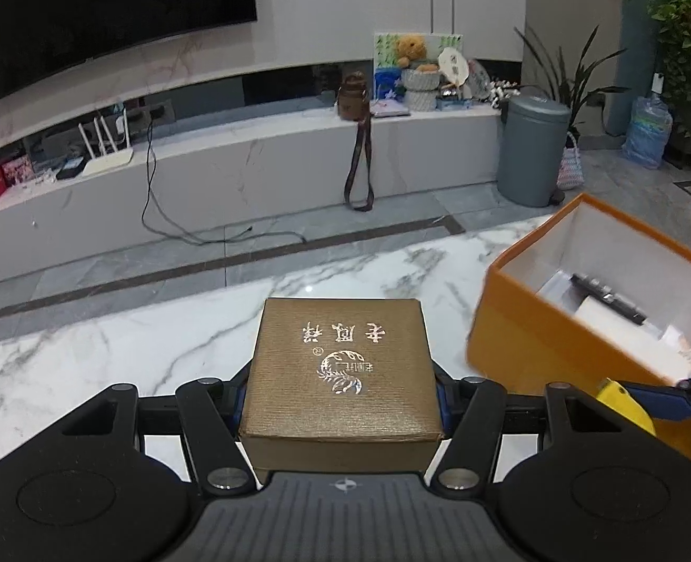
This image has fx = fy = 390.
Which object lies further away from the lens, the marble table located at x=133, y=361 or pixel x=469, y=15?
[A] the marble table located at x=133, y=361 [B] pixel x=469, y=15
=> [B]
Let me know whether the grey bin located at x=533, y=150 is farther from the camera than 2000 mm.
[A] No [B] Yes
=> [A]
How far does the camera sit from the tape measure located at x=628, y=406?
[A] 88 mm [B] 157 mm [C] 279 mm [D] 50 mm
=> [B]
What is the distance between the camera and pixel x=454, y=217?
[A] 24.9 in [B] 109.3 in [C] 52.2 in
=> [C]
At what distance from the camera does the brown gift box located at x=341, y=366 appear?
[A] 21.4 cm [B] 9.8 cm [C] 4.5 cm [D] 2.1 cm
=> [B]
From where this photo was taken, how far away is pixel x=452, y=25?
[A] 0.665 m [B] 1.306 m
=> [B]
